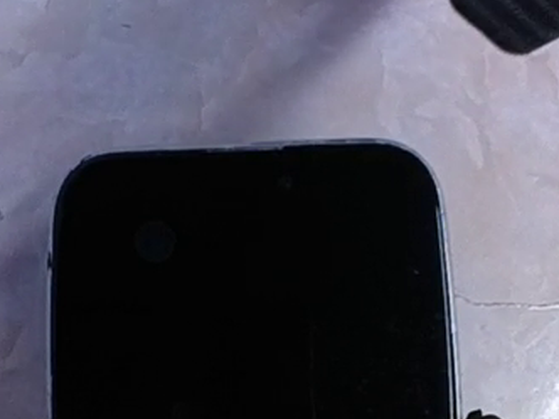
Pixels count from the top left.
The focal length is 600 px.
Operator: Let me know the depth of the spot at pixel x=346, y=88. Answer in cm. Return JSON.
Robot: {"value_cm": 18.0}
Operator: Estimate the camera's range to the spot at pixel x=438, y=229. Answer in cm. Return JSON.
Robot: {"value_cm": 10.3}
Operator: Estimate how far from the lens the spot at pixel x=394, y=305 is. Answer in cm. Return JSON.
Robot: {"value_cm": 9.9}
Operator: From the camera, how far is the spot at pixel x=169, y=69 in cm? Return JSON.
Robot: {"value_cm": 17.7}
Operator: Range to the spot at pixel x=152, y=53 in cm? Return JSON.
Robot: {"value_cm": 17.9}
